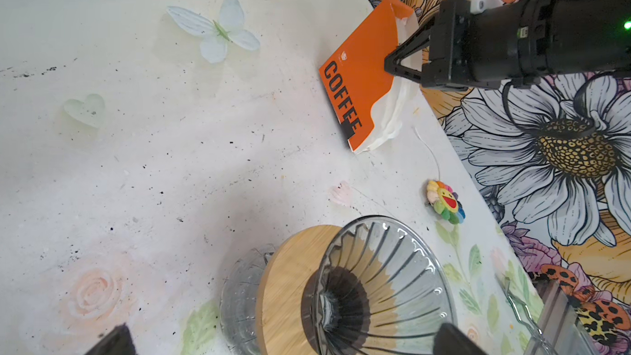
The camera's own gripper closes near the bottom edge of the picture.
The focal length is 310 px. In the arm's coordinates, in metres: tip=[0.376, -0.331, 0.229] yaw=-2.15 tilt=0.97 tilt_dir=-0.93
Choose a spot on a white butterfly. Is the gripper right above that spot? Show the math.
White butterfly: at (225, 31)
Where the gripper would land: (174, 329)
Offset right in the image ≈ 0.018 m
Offset up in the image ≈ 0.330 m
Image right, in the arm's axes = (cos(yaw), sin(yaw)) = (cos(-2.15), sin(-2.15)) = (-0.547, -0.837)
Image up, in the arm's axes = (-sin(yaw), cos(yaw)) = (0.837, -0.547)
Move = offset right × image right + offset up × image up = 0.018 × (-0.547, -0.837) + 0.330 × (0.837, -0.547) = (0.266, -0.196) m
Target = tip + move = (0.376, -0.331) + (0.266, -0.196) = (0.642, -0.527) m
Distance to move = √(0.266² + (-0.196)²) = 0.330 m
Lined up (within 0.02 m)? 0.330 ≥ 0.02, so no
